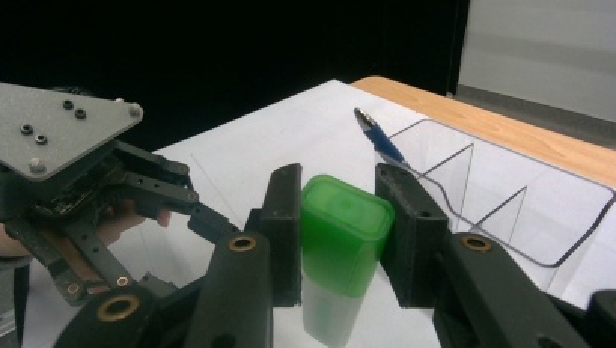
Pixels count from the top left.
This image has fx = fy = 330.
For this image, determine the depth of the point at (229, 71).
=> 1.037 meters from the camera.
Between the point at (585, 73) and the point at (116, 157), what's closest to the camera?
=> Closer: the point at (116, 157)
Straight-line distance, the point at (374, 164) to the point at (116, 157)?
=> I'd say 0.274 meters.
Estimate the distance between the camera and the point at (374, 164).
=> The point at (374, 164) sits about 0.391 meters away.
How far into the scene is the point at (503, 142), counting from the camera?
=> I'd estimate 0.419 meters.
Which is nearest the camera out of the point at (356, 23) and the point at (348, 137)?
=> The closer one is the point at (348, 137).
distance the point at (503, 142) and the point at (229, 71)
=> About 0.846 meters.
